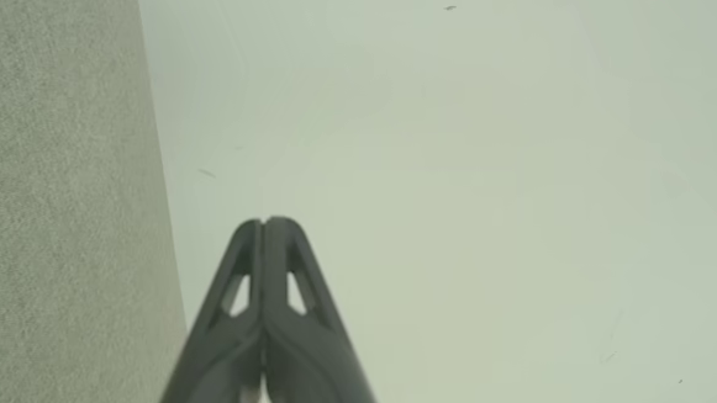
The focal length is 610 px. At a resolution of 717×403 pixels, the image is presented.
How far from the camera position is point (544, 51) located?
53.6 centimetres

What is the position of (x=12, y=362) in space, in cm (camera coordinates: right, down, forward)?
(-14.7, 6.9, 23.4)

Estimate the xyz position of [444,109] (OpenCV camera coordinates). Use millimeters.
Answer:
(73, -81, 548)

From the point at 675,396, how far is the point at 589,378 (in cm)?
9.8

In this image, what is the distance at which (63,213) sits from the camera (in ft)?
0.900

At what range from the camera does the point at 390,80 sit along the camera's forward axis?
0.533 meters

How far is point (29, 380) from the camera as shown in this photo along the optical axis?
0.247 metres

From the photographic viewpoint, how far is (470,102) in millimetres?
548

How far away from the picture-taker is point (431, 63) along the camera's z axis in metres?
0.530

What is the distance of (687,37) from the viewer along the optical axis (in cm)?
54.1

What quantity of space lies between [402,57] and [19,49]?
1.117ft

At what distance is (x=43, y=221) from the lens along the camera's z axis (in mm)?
261

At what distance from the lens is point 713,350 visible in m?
0.681

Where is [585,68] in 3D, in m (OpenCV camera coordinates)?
(0.188, -0.112, 0.544)
